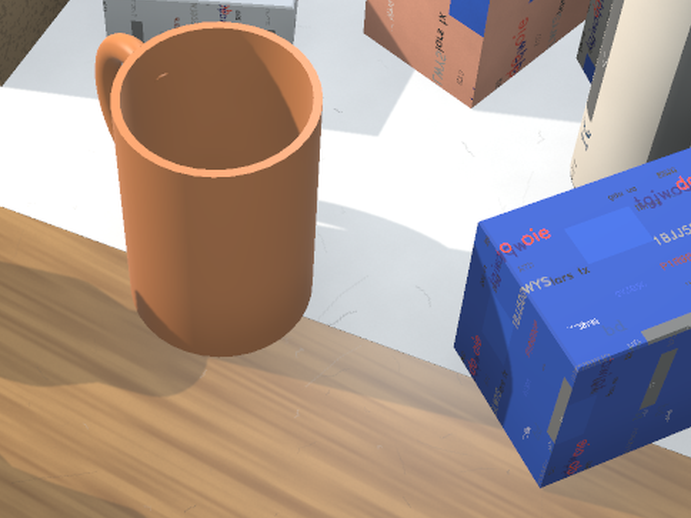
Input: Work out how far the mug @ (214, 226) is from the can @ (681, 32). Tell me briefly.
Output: The distance is about 16.9 cm.
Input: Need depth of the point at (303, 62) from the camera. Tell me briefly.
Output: About 48.9 cm.
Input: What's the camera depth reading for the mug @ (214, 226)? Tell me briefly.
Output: 47.7 cm from the camera.
